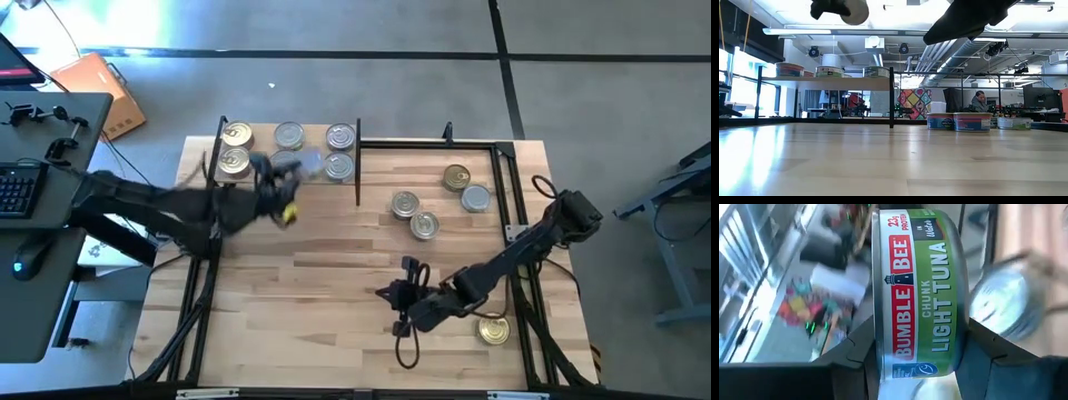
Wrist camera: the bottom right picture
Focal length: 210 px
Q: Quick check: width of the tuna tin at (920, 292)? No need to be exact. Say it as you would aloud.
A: thirty-five millimetres
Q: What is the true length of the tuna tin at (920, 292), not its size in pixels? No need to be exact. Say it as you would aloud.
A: seventy-two millimetres
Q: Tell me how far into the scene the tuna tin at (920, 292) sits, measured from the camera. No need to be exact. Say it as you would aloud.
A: seventy-six millimetres
